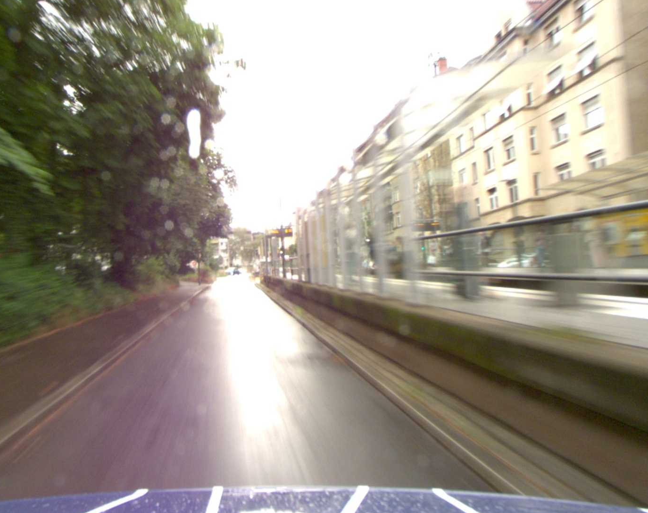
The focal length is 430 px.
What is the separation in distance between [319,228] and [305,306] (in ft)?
9.72

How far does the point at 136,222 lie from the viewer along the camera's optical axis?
19.2 metres

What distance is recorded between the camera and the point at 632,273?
53.0ft

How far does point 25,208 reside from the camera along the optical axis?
9973mm

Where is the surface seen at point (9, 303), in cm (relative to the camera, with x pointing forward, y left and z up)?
(727, 625, -92)

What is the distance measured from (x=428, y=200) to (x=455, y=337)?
4052 centimetres

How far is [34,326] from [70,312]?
7.96 ft

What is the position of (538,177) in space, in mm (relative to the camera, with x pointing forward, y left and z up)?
(36322, -14619, 5614)

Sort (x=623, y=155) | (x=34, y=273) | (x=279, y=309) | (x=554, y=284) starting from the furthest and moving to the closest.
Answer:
(x=623, y=155) > (x=279, y=309) > (x=34, y=273) > (x=554, y=284)

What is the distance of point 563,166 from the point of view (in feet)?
112

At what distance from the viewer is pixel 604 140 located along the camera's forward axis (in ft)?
101

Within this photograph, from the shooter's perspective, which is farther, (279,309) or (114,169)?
(279,309)

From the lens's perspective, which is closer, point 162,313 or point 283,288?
point 162,313

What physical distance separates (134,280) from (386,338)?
1640 centimetres

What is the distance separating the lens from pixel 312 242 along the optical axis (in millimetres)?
13028

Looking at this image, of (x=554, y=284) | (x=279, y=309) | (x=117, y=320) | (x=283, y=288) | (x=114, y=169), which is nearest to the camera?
(x=554, y=284)

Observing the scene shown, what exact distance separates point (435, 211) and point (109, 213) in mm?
33555

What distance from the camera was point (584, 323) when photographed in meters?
3.54

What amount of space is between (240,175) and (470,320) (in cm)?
2730

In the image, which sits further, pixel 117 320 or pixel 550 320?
pixel 117 320

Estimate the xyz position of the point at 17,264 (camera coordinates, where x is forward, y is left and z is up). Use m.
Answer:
(8.97, 7.44, -0.17)

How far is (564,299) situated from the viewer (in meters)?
3.48

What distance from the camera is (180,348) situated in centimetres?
835
